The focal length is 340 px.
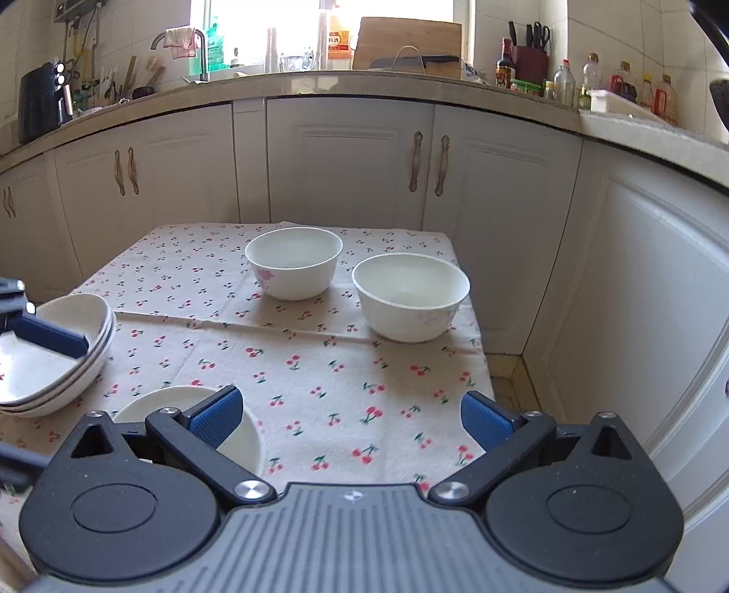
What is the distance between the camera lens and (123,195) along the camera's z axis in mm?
808

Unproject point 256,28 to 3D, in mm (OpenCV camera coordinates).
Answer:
(-377, -1119, 939)

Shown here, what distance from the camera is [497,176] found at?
0.693 meters

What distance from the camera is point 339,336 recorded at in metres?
0.321

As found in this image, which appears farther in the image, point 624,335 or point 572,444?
point 624,335

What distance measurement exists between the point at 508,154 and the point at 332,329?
24.66 inches

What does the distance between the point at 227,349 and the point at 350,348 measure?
0.384 feet

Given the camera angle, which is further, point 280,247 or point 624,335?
point 624,335

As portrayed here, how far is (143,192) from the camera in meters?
0.802

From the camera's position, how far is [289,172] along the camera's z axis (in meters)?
0.753

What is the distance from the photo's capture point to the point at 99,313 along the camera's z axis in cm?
29.5

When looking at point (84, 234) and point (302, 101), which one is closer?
point (302, 101)

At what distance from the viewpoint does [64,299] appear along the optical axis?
0.300 metres

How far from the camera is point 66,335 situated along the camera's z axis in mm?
149

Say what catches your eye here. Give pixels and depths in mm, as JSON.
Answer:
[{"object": "floor", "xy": [510, 369], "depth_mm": 1011}, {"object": "small table", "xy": [346, 365], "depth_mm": 293}]

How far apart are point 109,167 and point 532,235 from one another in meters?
1.216

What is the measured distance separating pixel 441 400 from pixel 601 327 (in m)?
0.550

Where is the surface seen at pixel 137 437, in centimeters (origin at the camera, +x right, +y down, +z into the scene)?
(-5.8, 3.3, 7.3)
